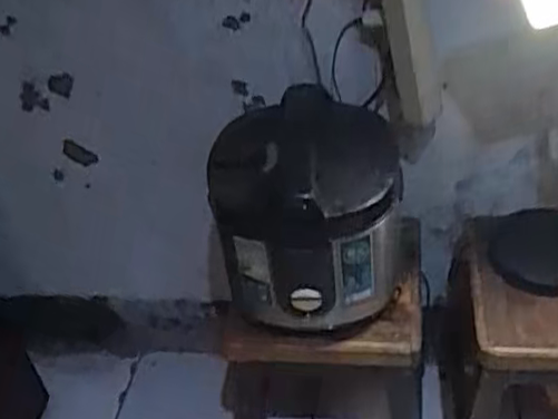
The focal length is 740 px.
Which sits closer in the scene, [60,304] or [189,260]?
[189,260]

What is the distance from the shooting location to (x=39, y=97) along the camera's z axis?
1.390m

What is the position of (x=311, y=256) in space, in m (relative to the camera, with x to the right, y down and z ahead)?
(0.042, 0.062, 0.970)

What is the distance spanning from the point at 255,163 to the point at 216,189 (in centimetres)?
15.0

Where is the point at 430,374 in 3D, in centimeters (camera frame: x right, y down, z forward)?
(32.1, 35.0, 156.3)

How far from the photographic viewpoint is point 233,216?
1.158m

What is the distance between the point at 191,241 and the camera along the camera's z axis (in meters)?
1.365

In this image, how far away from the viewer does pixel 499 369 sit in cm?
105.9

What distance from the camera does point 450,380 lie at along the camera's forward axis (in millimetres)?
1542

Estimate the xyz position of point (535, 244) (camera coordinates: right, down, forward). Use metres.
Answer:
(0.427, 0.059, 1.224)

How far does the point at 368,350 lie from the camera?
42.36 inches

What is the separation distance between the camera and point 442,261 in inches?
52.94

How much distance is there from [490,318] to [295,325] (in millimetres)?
302

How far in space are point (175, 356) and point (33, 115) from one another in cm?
59.7

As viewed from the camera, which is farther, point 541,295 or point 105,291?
point 105,291

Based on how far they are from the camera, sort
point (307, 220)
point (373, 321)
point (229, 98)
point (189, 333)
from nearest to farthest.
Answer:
point (307, 220), point (373, 321), point (229, 98), point (189, 333)

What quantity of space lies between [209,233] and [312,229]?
34.0cm

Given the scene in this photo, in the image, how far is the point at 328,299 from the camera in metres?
1.007

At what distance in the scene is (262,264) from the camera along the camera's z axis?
1014 millimetres

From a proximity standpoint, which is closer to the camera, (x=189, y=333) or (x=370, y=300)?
(x=370, y=300)

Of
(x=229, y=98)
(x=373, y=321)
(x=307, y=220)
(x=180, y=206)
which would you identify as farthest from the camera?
(x=180, y=206)

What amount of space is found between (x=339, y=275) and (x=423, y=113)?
0.970ft

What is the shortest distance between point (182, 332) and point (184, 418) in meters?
0.192
